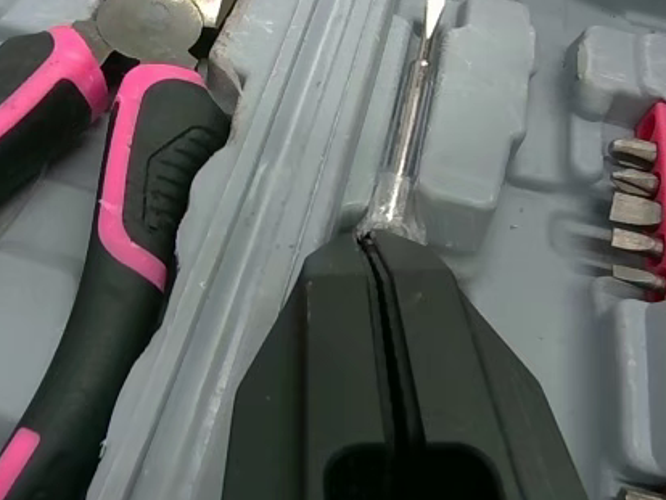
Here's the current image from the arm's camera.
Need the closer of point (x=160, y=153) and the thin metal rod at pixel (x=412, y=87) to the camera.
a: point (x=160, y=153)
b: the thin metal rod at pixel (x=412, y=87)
a
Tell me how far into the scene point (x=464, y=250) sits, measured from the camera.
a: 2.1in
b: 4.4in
b
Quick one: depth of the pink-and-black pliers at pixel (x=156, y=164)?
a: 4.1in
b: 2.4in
a
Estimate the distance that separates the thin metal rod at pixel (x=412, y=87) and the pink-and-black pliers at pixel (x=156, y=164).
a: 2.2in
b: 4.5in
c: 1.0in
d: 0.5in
a
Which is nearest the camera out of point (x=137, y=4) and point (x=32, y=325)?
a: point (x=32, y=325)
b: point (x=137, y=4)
a
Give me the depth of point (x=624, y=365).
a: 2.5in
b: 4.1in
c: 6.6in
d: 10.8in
b
